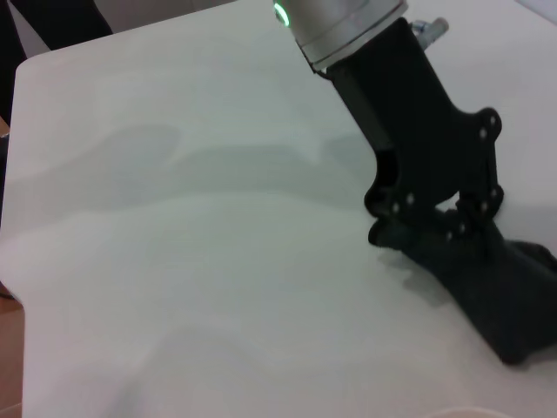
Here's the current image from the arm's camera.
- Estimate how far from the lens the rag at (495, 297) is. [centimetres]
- 30.7 centimetres.
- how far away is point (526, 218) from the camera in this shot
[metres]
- 0.386 metres.
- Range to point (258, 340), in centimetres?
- 34.5 centimetres.
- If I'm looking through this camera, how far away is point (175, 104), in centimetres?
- 54.4 centimetres.
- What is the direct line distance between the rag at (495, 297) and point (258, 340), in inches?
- 5.8 inches.
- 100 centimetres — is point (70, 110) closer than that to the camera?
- Yes.
